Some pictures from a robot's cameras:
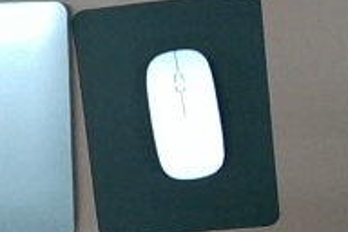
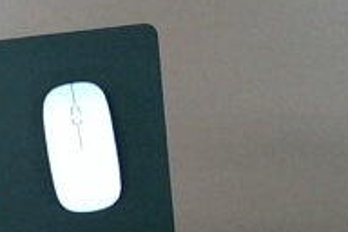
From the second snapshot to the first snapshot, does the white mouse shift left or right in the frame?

Right.

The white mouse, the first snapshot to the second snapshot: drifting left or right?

Left.

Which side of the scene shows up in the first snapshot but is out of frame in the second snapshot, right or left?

Left.

